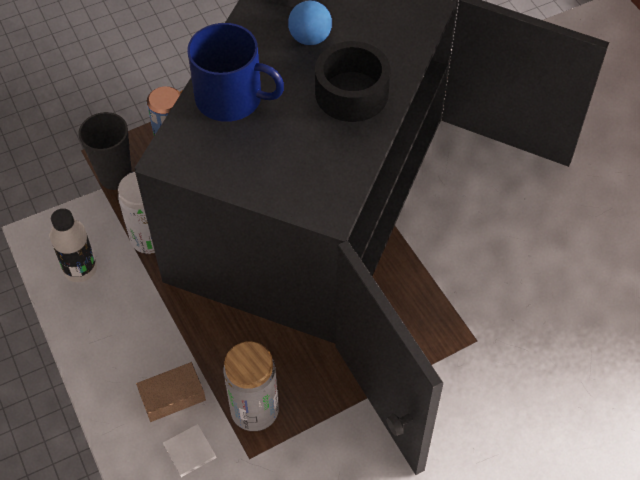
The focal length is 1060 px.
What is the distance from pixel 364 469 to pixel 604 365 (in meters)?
0.373

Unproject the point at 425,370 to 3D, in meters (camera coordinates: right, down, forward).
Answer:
(0.118, 0.146, 1.188)

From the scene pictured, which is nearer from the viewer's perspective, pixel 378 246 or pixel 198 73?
pixel 198 73

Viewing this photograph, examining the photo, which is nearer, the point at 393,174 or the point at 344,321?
the point at 344,321

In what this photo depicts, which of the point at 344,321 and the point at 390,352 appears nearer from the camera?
the point at 390,352

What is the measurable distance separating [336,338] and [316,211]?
24.5 cm

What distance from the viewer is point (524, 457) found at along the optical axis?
1.417 m

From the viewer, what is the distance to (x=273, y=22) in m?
1.483

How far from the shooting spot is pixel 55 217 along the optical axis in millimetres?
1471

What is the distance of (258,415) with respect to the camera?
1392mm

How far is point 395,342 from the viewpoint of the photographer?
48.55 inches

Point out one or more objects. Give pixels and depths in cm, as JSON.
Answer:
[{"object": "mug", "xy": [229, 87], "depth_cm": 133.1}, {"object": "box", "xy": [171, 391], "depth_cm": 143.9}]

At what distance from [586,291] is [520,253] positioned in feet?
0.366

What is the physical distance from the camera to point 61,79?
9.485ft

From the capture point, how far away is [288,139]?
1.369 m

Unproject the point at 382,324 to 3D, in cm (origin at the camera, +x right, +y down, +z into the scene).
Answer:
(7.4, 9.9, 125.0)

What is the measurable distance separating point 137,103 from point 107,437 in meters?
1.557

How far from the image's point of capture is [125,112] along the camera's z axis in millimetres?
2826
